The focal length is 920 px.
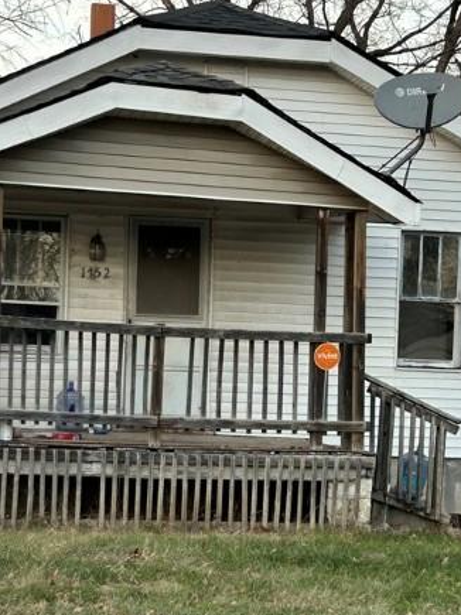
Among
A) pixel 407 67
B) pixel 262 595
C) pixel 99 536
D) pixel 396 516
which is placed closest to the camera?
pixel 262 595

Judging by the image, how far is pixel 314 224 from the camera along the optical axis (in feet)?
34.4

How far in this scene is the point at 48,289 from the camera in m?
10.0

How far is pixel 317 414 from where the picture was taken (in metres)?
8.74

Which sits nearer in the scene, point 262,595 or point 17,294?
point 262,595

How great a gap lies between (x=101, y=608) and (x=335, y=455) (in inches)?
147

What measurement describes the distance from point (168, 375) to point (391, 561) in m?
3.93

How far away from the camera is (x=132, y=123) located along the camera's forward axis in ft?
27.2

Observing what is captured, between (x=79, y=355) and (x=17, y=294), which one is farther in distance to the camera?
(x=17, y=294)

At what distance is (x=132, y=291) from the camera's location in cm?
1015

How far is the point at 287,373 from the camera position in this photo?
1028 cm

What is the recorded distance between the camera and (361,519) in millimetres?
8542

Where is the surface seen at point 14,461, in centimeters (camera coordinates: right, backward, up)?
(-190, -799, -136)

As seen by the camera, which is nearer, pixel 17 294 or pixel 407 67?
pixel 17 294

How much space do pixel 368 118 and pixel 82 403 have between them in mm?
4753

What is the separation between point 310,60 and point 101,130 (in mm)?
3352

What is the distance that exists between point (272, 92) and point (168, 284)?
251 cm

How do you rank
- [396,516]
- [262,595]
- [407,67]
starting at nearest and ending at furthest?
[262,595], [396,516], [407,67]

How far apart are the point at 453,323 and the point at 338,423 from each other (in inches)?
124

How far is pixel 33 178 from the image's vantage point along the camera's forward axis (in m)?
8.10

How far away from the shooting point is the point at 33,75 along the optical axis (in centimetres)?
962

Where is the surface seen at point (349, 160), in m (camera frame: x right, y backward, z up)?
(1.07, -8.40, 1.31)

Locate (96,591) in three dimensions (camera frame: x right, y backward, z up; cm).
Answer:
(-83, -556, -176)
